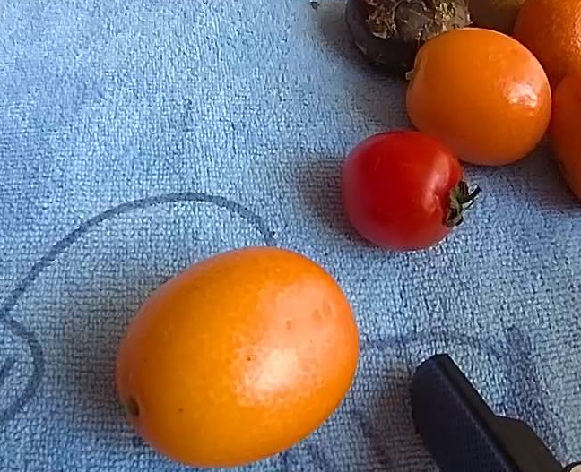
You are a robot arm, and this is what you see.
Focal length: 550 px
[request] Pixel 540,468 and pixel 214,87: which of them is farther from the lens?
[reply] Pixel 214,87
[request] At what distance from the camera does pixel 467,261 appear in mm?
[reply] 133 millimeters
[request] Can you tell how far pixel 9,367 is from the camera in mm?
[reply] 104 millimeters
